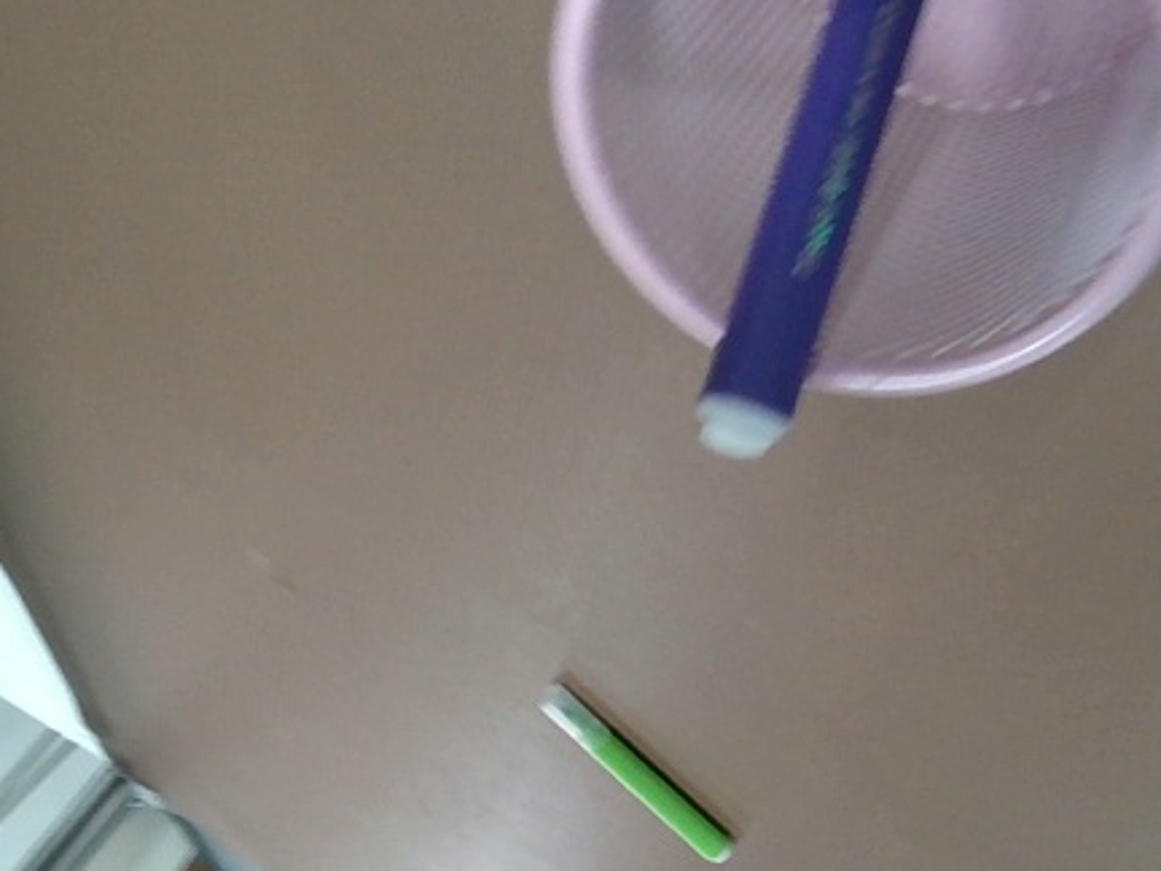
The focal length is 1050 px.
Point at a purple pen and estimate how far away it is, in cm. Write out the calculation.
Pixel: (829, 168)
Endpoints: (779, 159), (864, 186)
Apparent size = sqrt((864 - 779)^2 + (186 - 159)^2) = 89 px
True size: about 1.3 cm
Depth = focal length * true size / apparent size = 1050 * 1.3 / 89 = 15.3 cm
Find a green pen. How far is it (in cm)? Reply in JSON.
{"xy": [646, 778], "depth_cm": 51.8}
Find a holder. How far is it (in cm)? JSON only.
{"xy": [1111, 251], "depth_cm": 16.2}
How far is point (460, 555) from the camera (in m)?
0.463
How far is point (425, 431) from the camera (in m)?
0.408
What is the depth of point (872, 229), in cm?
21.4
